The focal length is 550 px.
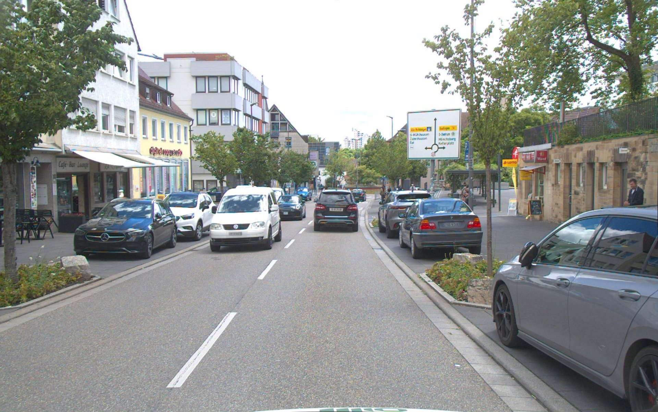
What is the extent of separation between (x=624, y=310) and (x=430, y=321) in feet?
11.9

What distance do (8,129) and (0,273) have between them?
3.38m

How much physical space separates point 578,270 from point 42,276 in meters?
8.70

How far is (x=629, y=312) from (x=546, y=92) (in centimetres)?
2344

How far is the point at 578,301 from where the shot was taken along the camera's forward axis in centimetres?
434

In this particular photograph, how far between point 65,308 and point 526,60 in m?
8.15

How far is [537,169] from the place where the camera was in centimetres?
2787

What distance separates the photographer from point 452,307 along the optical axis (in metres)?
7.98

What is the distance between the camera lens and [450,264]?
35.2 ft

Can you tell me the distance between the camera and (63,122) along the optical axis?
8747 mm

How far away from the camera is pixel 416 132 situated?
2435cm

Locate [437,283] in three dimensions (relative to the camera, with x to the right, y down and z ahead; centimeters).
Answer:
(184, 137, 985)

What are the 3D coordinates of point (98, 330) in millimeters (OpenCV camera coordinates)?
(-2876, 1482, 6751)

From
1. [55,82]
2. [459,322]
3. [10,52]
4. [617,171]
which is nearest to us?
[459,322]

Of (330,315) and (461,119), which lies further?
(461,119)

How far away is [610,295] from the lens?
3.93 meters

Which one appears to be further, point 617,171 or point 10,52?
point 617,171

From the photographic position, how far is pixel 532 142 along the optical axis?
29398mm

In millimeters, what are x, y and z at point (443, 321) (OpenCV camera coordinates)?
(1412, 1466, 7172)

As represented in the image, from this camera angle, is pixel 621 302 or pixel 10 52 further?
pixel 10 52

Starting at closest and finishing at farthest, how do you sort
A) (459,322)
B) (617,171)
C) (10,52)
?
1. (459,322)
2. (10,52)
3. (617,171)

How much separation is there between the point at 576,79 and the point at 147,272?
20301 mm

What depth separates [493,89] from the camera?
29.1 feet
